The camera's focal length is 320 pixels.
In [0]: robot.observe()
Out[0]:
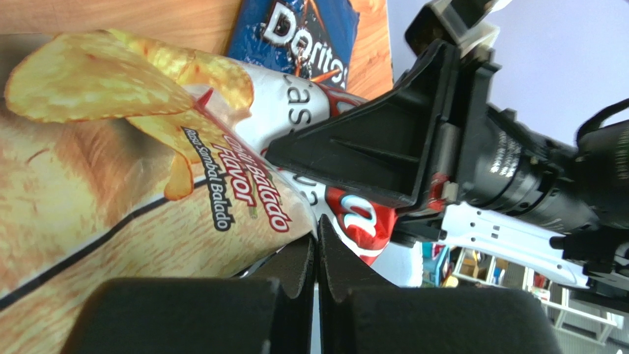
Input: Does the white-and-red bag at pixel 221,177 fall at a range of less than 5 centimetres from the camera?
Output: No.
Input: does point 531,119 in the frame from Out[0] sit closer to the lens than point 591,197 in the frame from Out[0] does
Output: No.
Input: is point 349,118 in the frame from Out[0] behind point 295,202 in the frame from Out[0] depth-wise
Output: Yes.
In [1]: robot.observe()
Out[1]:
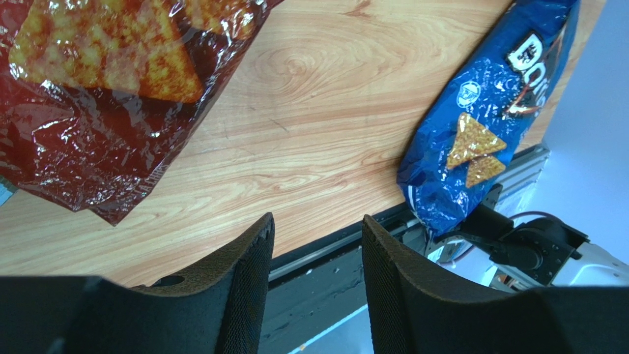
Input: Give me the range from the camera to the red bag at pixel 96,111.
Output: Approximately 12.4 centimetres.
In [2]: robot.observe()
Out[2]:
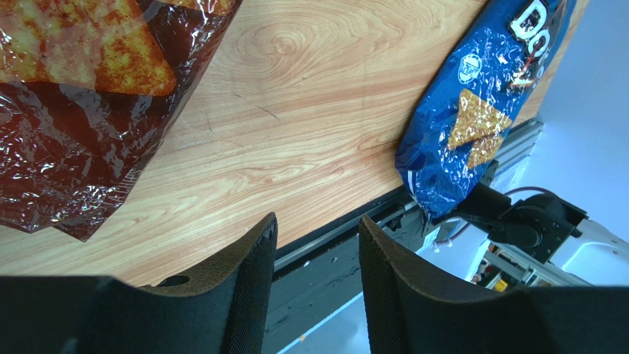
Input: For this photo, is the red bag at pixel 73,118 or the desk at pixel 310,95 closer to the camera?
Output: The red bag.
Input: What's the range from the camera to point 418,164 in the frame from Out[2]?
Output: Approximately 30.2 centimetres.
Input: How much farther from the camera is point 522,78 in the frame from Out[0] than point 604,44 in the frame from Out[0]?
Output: Approximately 8.0 centimetres.
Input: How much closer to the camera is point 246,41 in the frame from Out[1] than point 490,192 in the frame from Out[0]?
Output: 4.8 centimetres.
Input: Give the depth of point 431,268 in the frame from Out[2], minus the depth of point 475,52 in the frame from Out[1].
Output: -23.9 centimetres.
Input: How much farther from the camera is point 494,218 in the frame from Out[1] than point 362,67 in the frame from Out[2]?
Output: 21.2 centimetres.
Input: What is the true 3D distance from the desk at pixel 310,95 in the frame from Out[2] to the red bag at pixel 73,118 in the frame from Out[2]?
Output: Approximately 14.3 centimetres.
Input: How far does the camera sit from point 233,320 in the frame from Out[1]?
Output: Approximately 7.9 centimetres.
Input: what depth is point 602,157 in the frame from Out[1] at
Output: Approximately 59.2 centimetres.
